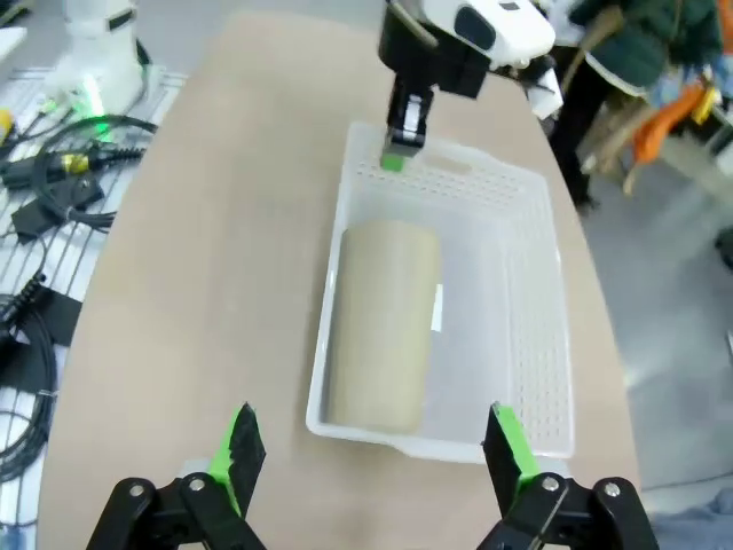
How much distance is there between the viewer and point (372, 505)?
29.8 centimetres

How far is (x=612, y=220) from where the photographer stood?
7.177 ft

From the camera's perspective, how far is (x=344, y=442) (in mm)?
318

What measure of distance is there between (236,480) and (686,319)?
274.9 cm

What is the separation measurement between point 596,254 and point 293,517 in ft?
7.003

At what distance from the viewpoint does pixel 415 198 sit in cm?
46.1

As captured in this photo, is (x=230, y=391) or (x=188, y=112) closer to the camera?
(x=230, y=391)

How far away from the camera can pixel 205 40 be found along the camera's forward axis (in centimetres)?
185.5

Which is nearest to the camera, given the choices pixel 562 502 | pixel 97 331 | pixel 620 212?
pixel 562 502

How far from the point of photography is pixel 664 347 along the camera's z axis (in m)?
1.812

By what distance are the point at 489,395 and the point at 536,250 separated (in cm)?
15.4

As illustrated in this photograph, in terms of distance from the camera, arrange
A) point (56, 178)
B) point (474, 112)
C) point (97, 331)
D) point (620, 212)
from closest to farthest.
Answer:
point (97, 331) → point (56, 178) → point (474, 112) → point (620, 212)

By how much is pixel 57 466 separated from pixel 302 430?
203 mm

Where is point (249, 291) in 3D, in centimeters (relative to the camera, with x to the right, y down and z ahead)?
(-10.4, 0.1, 35.8)

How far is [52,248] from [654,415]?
2195 mm

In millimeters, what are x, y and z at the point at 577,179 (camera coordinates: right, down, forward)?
(1161, -615, 2047)

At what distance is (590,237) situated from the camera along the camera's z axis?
202.1cm

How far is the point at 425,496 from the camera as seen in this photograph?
31.2 cm

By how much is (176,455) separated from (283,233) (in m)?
0.227

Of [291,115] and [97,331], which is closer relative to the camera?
[97,331]

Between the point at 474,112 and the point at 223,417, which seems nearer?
the point at 223,417

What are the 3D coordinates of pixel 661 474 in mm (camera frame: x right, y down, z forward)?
(1328, 832, 1417)

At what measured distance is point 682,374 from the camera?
1.765m
